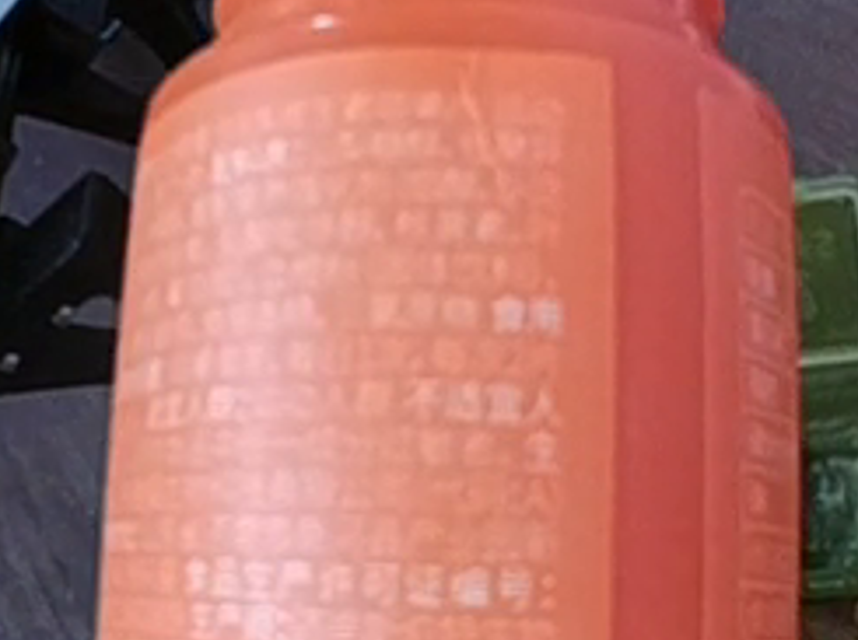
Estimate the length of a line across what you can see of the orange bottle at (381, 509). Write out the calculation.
Physical size ≈ 4.7 cm
Endpoints: (111, 499), (796, 525)
Size in pixels = √((796 − 111)² + (525 − 499)²) = 685 px
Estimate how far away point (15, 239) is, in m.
0.231
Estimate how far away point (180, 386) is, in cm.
7.5
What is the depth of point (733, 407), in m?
0.074
